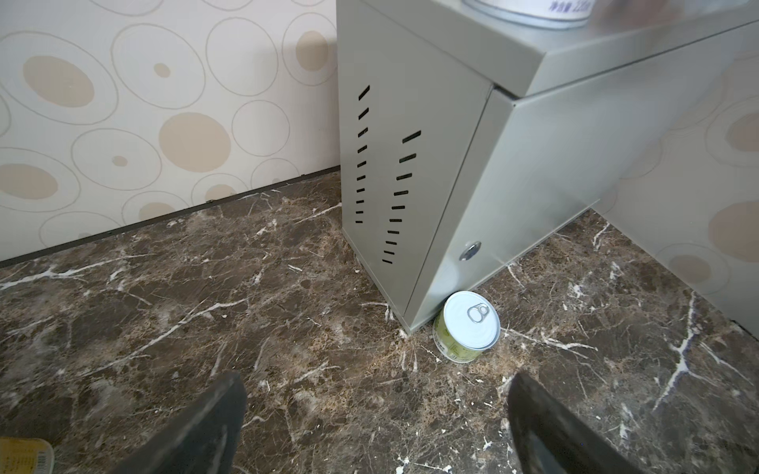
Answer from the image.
Question: lateral offset of the can @ column 467, row 323 from the gripper fingers?
(A) left 4.9 in
(B) right 4.9 in
Answer: (B) right 4.9 in

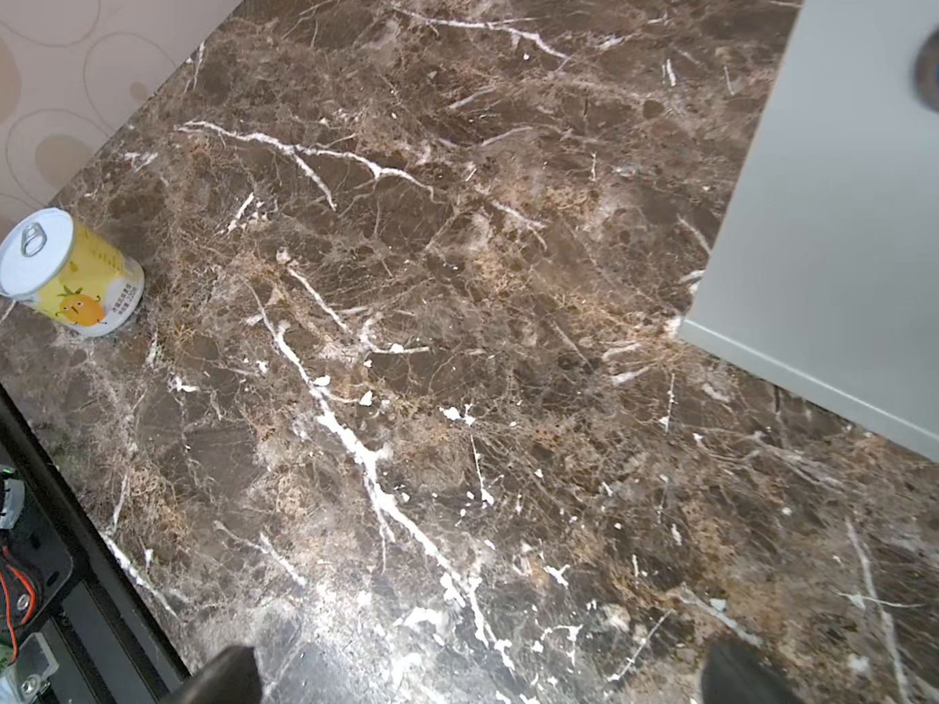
Question: lateral offset of the yellow can @ column 57, row 268 from the gripper fingers?
(A) left 12.1 in
(B) right 12.1 in
Answer: (A) left 12.1 in

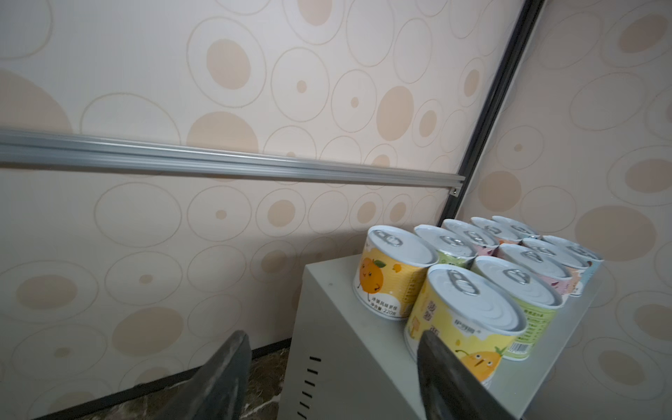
Question: lateral offset of the yellow-labelled tin @ column 465, row 308 from the gripper fingers?
(A) right 3.9 in
(B) left 3.9 in
Answer: (A) right 3.9 in

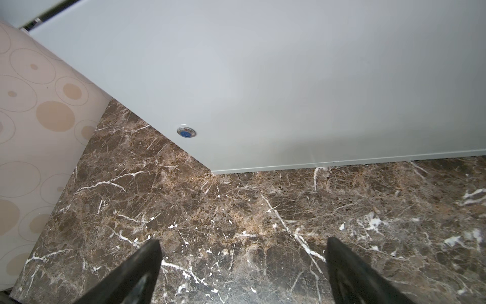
Question: lateral offset of the small round lock @ column 186, row 132 from the gripper fingers?
(A) left 3.1 in
(B) right 3.1 in
Answer: (A) left 3.1 in

